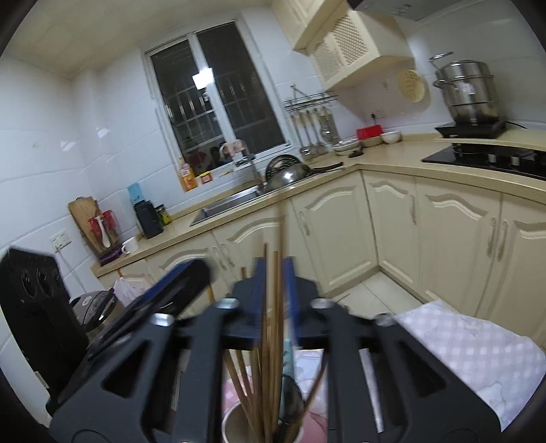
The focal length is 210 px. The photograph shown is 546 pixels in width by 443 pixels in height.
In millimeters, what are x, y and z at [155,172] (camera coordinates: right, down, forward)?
(-902, -283, 1394)

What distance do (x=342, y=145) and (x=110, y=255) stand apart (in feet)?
5.862

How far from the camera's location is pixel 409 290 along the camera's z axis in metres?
0.997

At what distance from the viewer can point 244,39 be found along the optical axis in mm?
1351

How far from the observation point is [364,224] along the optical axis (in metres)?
1.186

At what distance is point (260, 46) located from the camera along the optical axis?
1339mm

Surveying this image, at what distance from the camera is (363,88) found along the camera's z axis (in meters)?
1.425

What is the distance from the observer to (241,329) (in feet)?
0.213

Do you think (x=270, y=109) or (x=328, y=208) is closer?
(x=328, y=208)

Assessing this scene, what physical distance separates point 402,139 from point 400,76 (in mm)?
483

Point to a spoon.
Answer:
[290, 395]

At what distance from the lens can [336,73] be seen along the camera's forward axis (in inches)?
48.24

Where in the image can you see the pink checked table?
(471, 344)

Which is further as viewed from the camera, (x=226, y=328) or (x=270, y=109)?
(x=270, y=109)

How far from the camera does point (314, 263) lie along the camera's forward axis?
3.845ft

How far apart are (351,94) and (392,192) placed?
1.127 m

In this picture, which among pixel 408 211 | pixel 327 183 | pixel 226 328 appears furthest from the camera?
pixel 327 183

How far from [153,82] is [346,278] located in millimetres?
2111

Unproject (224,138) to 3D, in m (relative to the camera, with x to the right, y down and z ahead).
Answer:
(-0.400, -0.557, 1.561)

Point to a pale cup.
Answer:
[232, 423]
